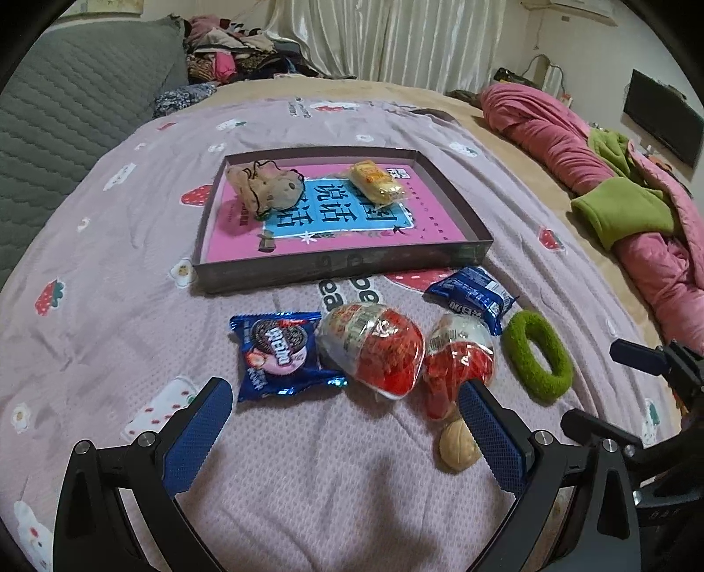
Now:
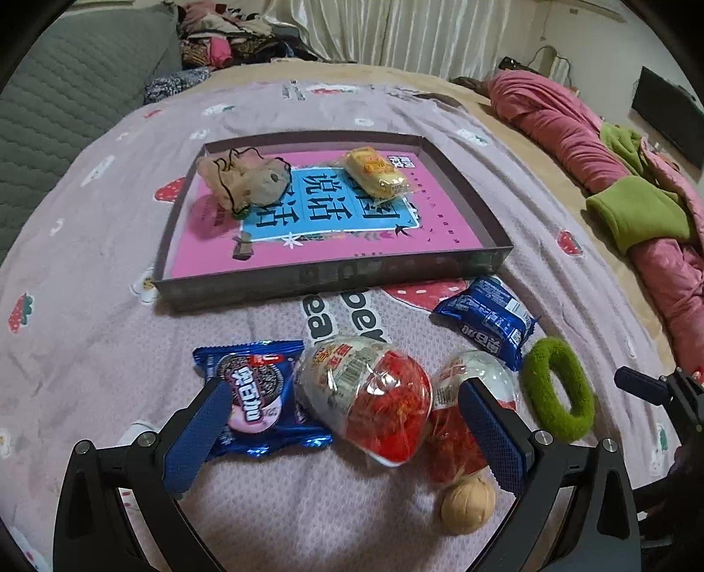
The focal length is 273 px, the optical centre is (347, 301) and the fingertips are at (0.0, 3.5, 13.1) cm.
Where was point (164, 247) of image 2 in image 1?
[200, 240]
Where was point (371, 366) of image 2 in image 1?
[376, 316]
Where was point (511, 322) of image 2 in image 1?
[490, 297]
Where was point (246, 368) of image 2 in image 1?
[276, 328]
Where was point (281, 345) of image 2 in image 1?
[303, 315]
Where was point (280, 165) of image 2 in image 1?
[295, 176]
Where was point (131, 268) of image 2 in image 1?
[166, 257]
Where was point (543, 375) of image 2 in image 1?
[520, 338]
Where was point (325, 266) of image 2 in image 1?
[336, 255]
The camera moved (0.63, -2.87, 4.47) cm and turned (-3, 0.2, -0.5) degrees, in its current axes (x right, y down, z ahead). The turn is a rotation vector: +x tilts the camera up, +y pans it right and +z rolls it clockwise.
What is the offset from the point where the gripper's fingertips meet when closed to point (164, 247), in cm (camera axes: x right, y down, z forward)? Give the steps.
Match in image 1: (200, 240)
Lens distortion: too large to triangulate
Depth ≈ 18.4 cm
Right of the camera ≈ -15.0 cm
Down from the camera ≈ -4.4 cm
From the fingertips = (right, down, depth) - fingertips = (-15.0, -4.4, 18.4) - (0.0, 3.5, 13.1) = (-15.0, -7.9, 5.3) cm
Between the fingers? no
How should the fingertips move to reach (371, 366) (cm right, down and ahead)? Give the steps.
Match in image 1: (376, 316)
Lens distortion: small
Without the rotation = (376, 316) rotated by (3, -0.2, 0.5) degrees = (375, 302)
Disparity in y = 302 - 366 = -64 px
Pixels from centre = 302 - 301 = 1 px
Depth = (focal length × move down - pixels from centre × move ahead) / disparity = (273 × (-2.87) - 1 × 4.47) / (-64) = (-783.51 - 4.47) / (-64) = -787.98 / (-64) = 12.3 cm
Right of the camera = (x - centre x) × depth / focal length = (371 - 347) × 12.3 / 273 = 1.1 cm
Down from the camera = (y - centre y) × depth / focal length = (366 - 301) × 12.3 / 273 = 2.9 cm
From the fingertips = (right, down, depth) - fingertips = (1.1, 2.9, 12.3) - (0.0, 3.5, 13.1) = (1.1, -0.6, -0.8) cm
Between the fingers? yes
